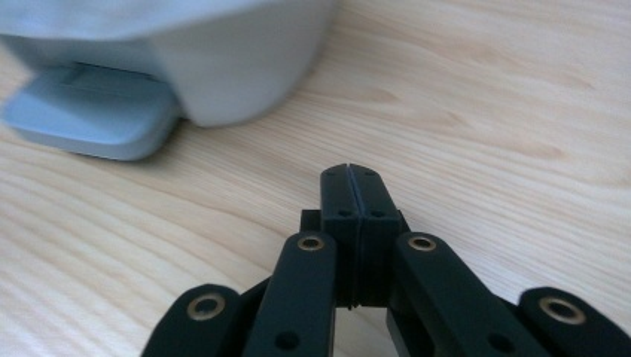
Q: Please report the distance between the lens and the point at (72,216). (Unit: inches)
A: Roughly 5.5 inches.
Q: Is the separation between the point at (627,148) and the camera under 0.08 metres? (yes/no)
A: no
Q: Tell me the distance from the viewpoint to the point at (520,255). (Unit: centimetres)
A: Approximately 12.9 centimetres.
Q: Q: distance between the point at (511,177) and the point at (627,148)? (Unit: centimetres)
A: Close to 6.4 centimetres.
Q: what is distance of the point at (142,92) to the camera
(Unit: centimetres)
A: I'd estimate 14.1 centimetres.
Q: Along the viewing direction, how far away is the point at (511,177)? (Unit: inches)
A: Estimated at 5.8 inches.
